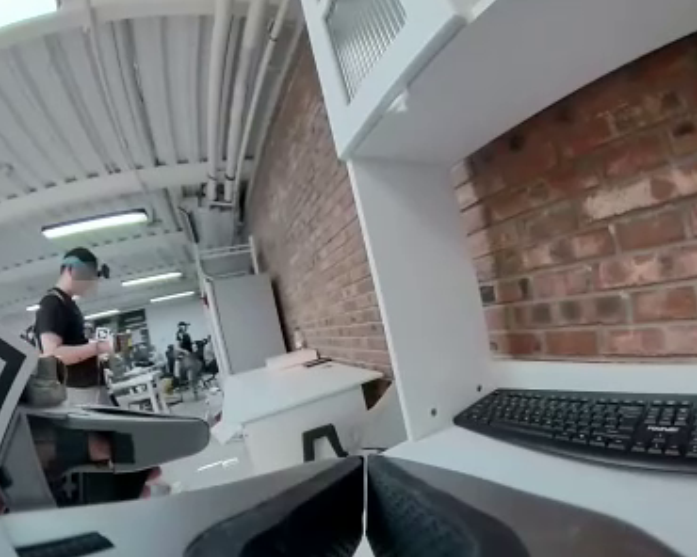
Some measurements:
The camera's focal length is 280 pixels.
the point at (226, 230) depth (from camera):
387 centimetres.
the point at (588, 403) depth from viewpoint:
31 centimetres.
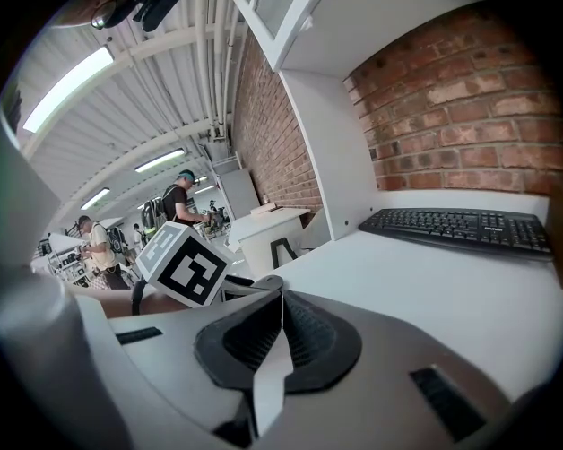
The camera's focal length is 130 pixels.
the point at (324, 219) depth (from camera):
72 centimetres.
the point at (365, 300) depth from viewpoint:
16 centimetres.
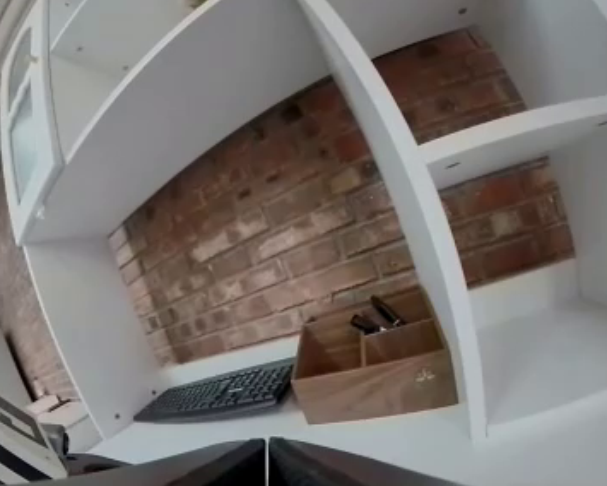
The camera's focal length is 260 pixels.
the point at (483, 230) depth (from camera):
45 centimetres.
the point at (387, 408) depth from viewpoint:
26 centimetres.
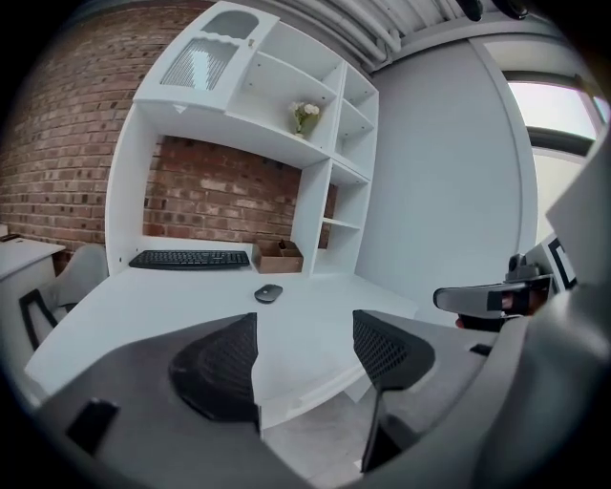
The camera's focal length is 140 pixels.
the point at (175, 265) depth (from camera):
39 centimetres.
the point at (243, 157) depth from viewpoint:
62 centimetres.
